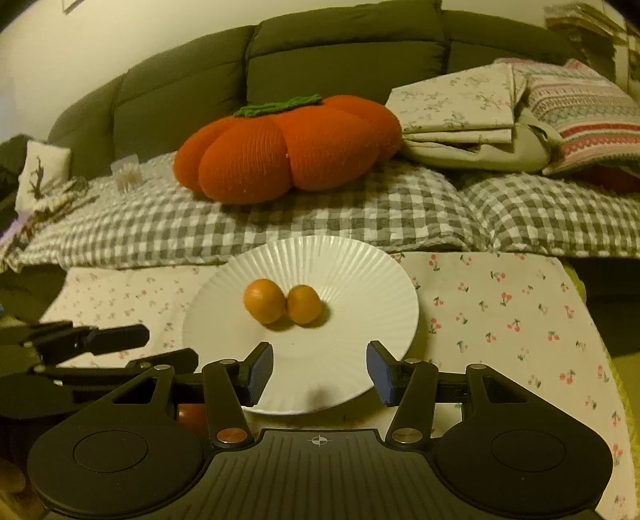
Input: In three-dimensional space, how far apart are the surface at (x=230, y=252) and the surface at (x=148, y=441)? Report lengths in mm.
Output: 343
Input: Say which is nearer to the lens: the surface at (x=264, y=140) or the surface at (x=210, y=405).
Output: surface at (x=210, y=405)
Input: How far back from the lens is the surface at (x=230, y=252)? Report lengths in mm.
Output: 375
